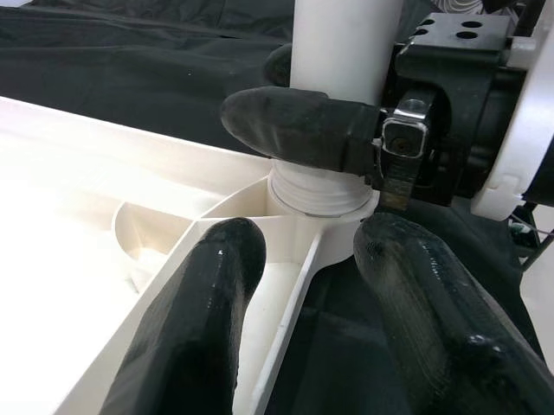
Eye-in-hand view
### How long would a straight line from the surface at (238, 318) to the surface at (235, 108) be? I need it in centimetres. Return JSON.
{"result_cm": 9.6}

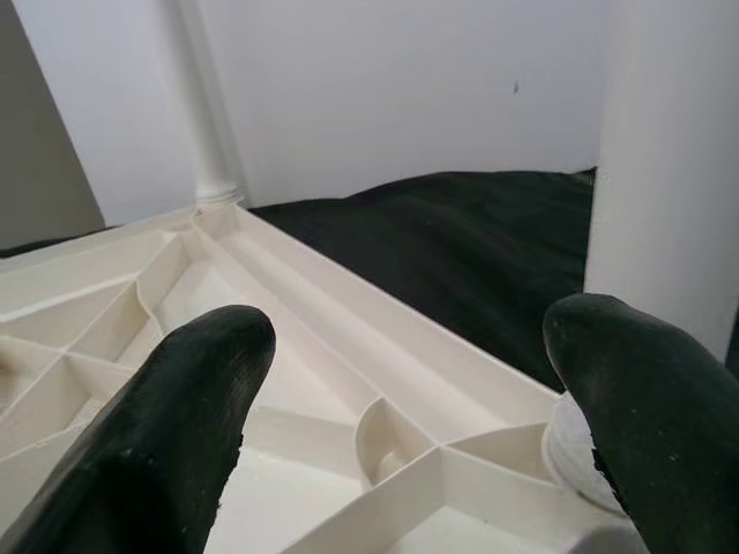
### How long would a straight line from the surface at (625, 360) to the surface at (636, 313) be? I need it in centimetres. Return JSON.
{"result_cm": 1.0}

